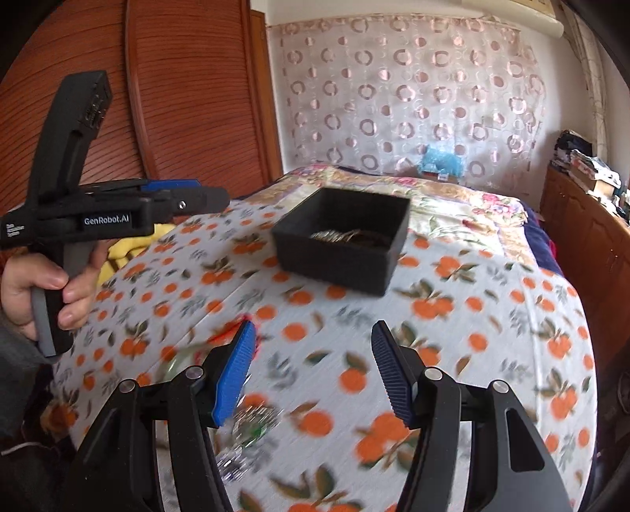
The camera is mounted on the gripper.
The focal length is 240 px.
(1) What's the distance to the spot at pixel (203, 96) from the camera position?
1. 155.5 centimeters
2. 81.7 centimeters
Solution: 2
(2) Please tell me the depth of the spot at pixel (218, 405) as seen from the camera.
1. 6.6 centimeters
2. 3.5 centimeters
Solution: 1
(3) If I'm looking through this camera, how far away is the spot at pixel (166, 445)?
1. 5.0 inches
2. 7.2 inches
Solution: 1
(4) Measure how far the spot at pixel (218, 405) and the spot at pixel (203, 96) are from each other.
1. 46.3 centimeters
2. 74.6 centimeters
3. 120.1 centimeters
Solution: 3
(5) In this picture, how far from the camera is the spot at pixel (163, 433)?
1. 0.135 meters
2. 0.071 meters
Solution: 1
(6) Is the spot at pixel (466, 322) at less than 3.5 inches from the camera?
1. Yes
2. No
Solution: 2
